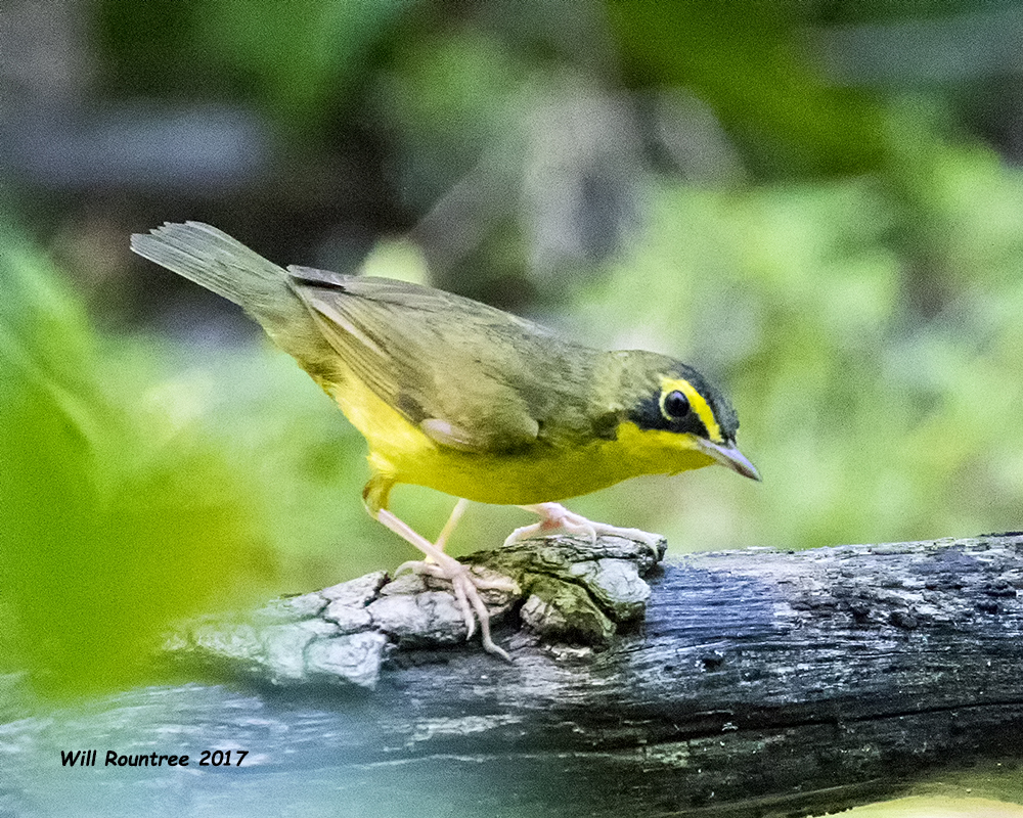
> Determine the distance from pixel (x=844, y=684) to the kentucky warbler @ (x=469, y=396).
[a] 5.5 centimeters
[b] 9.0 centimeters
b
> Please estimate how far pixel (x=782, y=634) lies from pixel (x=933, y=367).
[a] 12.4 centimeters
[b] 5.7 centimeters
a
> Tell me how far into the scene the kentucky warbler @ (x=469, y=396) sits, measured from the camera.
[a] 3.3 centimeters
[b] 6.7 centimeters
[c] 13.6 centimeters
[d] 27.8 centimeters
d
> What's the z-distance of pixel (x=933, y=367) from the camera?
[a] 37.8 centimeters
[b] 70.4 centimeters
a
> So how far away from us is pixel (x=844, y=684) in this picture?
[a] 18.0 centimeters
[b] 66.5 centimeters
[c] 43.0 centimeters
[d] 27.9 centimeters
d
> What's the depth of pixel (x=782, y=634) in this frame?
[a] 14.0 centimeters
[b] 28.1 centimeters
b
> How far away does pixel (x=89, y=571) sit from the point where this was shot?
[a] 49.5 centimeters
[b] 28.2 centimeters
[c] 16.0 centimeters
c
